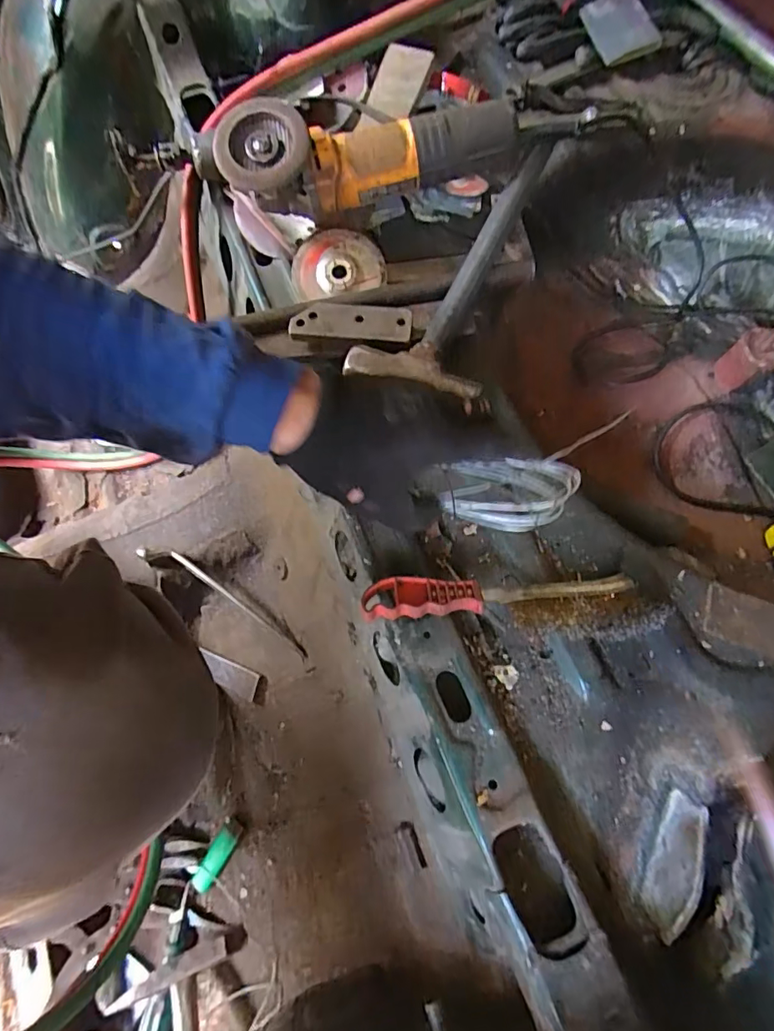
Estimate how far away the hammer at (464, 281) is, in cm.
48.3
